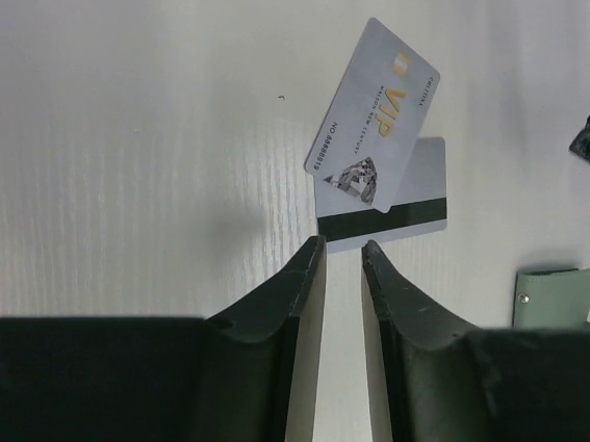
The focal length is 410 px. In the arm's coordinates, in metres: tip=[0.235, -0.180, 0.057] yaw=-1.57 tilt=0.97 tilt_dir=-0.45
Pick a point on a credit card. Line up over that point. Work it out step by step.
Credit card: pixel (359, 155)
Where the gripper would land: (289, 236)
Gap right in the image ≈ 0.038 m
Gap up in the image ≈ 0.038 m
Image right, in the arm's axes = (cos(yaw), sin(yaw)) = (cos(-1.57), sin(-1.57)) = (0.001, -1.000)
Image up, in the arm's axes = (-sin(yaw), cos(yaw)) = (1.000, 0.001)
Move = gap right × image right + gap up × image up = 0.038 × (0.001, -1.000) + 0.038 × (1.000, 0.001) = (0.038, -0.038) m
New position = tip + move = (0.235, -0.180) + (0.038, -0.038) = (0.273, -0.218) m
Distance to move = √(0.038² + (-0.038)²) = 0.054 m
Lined up before moving (within 0.02 m)? 0.054 ≥ 0.02, so no
